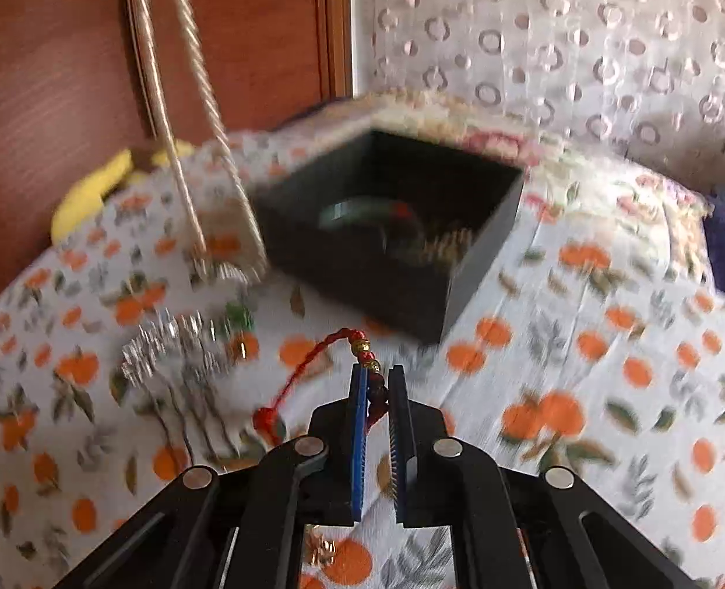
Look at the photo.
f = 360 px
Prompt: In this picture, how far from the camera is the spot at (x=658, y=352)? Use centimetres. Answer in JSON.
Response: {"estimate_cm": 16.6}

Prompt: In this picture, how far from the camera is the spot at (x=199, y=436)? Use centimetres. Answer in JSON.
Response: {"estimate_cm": 15.5}

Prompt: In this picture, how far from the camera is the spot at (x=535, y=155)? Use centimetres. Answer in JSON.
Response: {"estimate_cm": 93.3}

